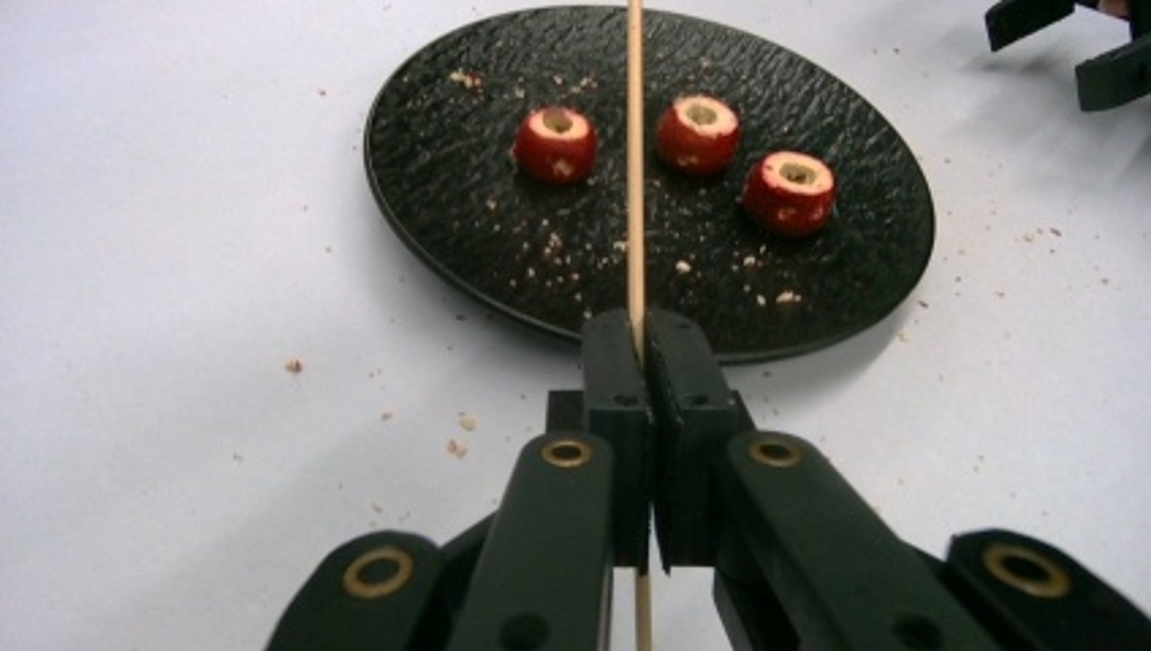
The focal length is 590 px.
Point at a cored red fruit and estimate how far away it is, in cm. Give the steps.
Position in the image: (552, 150)
Endpoints: (517, 140), (595, 151)
Size in pixels = √((595 - 517)² + (151 - 140)²) = 79 px
True size ≈ 2.8 cm
Distance = focal length · true size / size in pixels = 590 · 2.8 / 79 = 20.9 cm
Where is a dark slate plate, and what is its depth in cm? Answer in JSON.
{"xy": [514, 237], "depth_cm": 19.3}
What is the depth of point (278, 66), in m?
0.264
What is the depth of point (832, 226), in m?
0.215
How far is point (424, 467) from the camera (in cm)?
15.6
